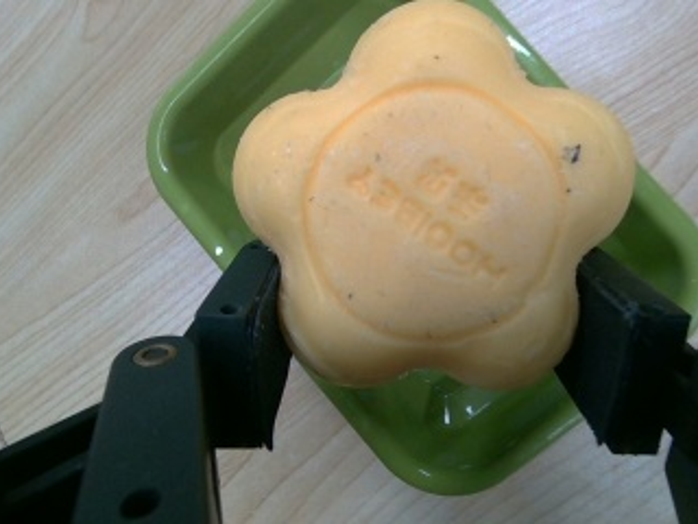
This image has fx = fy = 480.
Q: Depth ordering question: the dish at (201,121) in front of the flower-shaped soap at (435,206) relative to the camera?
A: no
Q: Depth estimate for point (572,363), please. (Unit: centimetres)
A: Looks like 8.0cm.
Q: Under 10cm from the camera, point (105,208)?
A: no
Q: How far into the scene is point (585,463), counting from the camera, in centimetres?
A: That's 14.2cm.
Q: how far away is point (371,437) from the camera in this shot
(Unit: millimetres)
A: Close to 119mm.
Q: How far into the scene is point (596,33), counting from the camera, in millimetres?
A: 132mm from the camera.
